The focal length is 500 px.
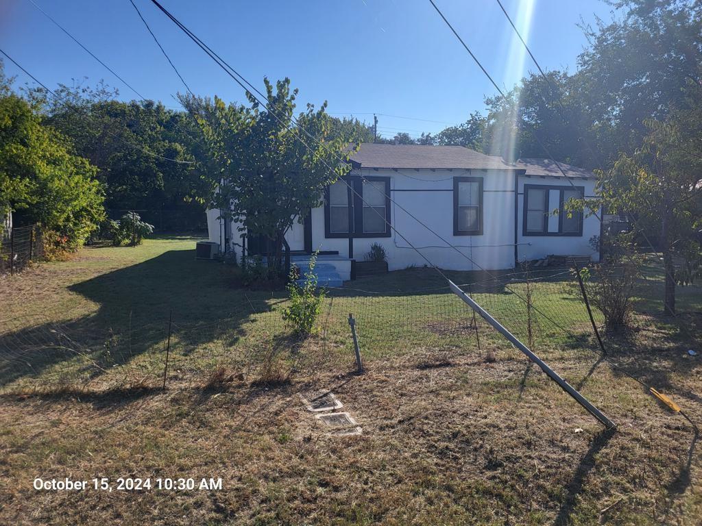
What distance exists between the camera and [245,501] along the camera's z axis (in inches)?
131

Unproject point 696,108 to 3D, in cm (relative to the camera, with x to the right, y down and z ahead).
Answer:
(565, -253, 821)

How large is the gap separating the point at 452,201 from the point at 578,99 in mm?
15098

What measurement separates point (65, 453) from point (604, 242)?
9875mm

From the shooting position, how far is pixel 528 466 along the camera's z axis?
3.78 m

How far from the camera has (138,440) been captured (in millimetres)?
4164

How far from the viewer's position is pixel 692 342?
732 centimetres

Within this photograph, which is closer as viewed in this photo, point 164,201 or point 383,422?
point 383,422

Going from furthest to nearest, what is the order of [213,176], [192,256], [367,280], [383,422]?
[192,256] > [367,280] > [213,176] > [383,422]

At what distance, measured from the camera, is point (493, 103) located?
3806 centimetres

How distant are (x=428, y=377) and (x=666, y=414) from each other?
233 cm

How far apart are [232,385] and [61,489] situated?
2.14 metres

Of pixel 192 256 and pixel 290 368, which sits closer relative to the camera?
pixel 290 368

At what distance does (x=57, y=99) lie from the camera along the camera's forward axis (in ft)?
107

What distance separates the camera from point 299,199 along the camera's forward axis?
11.5 metres

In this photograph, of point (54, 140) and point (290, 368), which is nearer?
point (290, 368)

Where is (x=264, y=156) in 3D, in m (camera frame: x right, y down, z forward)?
(-1.95, -2.42, 11.38)

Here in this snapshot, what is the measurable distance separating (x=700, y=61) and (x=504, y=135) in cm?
1651

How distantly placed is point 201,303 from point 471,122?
42650 mm

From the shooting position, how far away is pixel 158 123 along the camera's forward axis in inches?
1574

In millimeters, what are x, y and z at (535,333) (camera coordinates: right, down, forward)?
(2820, 1083, 7656)

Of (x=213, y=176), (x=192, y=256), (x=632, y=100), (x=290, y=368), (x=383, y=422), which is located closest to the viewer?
(x=383, y=422)

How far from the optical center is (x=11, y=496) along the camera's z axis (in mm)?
3322
